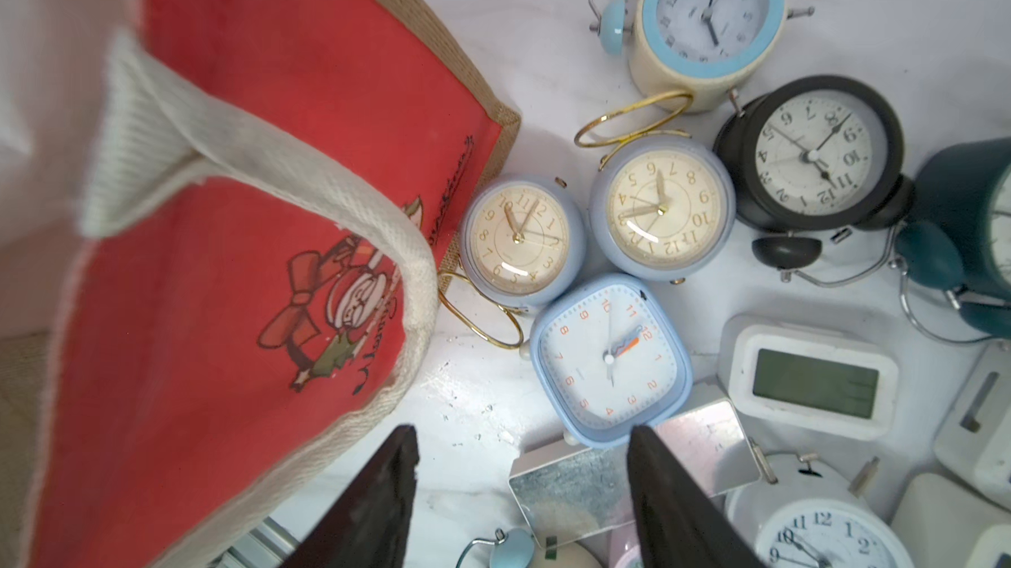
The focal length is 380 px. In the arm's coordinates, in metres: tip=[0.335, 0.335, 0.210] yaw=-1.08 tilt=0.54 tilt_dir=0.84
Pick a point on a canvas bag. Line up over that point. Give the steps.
Canvas bag: at (226, 146)
Where the gripper would land: (570, 328)
Offset right in the image ≈ -0.069 m
Offset up in the image ≈ 0.069 m
Image right, in the arm's axes = (cos(yaw), sin(yaw)) = (cos(-1.08), sin(-1.08)) = (0.471, -0.882)
Image up, in the arm's axes = (-sin(yaw), cos(yaw)) = (0.882, 0.471)
Move = offset right × image right + offset up × image up = -0.069 × (0.471, -0.882) + 0.069 × (0.882, 0.471) = (0.028, 0.093) m
New position = tip + move = (0.335, 0.335) + (0.028, 0.093) = (0.363, 0.428) m
Distance to move = √(0.028² + 0.093²) = 0.097 m
Already lined up (within 0.02 m)? 0.097 ≥ 0.02, so no
